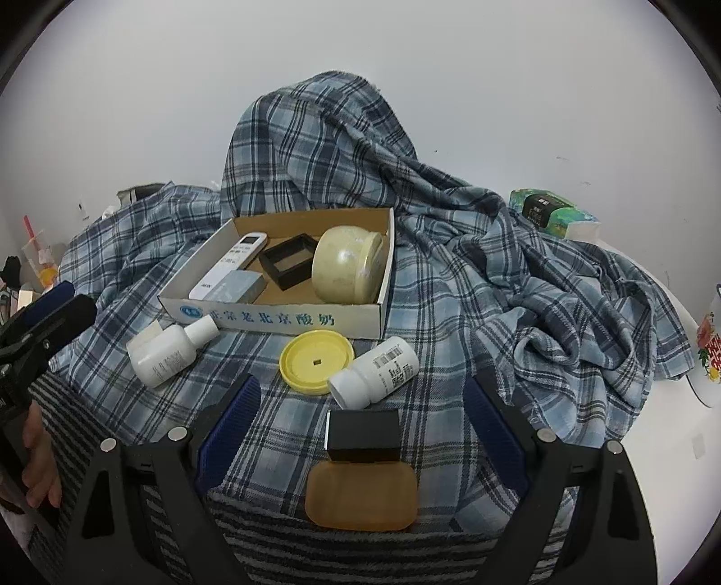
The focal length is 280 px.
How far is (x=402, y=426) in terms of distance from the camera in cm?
16.7

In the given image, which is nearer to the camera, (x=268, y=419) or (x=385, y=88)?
(x=268, y=419)

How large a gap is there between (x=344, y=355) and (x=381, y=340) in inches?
1.46

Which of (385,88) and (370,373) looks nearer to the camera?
(370,373)

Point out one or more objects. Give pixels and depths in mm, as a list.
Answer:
- green tissue pack [547,212]: 312 mm
- cream jar [347,263]: 210 mm
- yellow lid [316,360]: 211 mm
- amber soap case [360,495]: 121 mm
- black box [364,435]: 137 mm
- white pill bottle [376,371]: 169 mm

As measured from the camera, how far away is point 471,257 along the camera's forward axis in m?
0.285

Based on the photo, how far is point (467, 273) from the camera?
26.4cm

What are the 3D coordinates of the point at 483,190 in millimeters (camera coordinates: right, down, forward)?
(142, -126, 275)

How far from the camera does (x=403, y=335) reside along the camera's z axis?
0.231 m

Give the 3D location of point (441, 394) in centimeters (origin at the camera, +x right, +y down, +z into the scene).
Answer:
(5.8, 6.5, 18.1)

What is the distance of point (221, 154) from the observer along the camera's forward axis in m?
0.454

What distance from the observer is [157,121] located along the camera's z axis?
394 millimetres

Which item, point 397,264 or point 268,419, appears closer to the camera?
point 268,419

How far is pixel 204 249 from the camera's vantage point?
0.316 meters

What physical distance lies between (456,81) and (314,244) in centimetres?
35.6

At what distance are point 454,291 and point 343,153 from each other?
212 mm

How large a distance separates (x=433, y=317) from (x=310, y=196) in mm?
220

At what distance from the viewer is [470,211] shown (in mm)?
310
